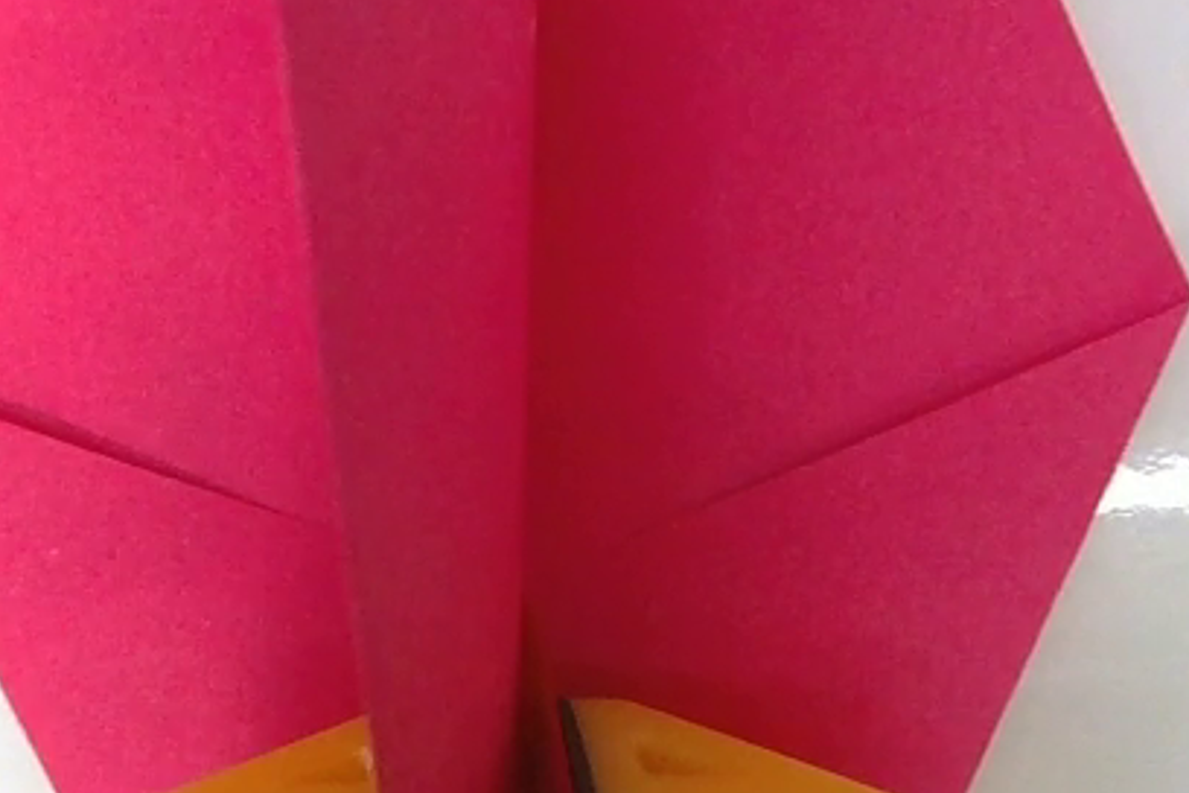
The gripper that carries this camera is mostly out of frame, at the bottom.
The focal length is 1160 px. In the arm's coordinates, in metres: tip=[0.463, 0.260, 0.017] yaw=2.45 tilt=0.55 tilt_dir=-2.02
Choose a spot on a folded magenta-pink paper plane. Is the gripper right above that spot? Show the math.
Folded magenta-pink paper plane: at (773, 211)
Spot straight below the gripper: (505, 763)
Error right in the image ≈ 0.023 m
Error up in the image ≈ 0.043 m
Image right, in the arm's axes = (cos(yaw), sin(yaw)) = (cos(2.45), sin(2.45)) = (-0.770, 0.638)
Image up, in the arm's axes = (-sin(yaw), cos(yaw)) = (-0.638, -0.770)
Move = error right × image right + error up × image up = 0.023 × (-0.770, 0.638) + 0.043 × (-0.638, -0.770) = (-0.045, -0.018) m
Goal = tip + move = (0.463, 0.260) + (-0.045, -0.018) = (0.418, 0.242) m
Distance to move = √((-0.045)² + (-0.018)²) = 0.048 m
Lined up (within 0.02 m)? 0.048 ≥ 0.02, so no
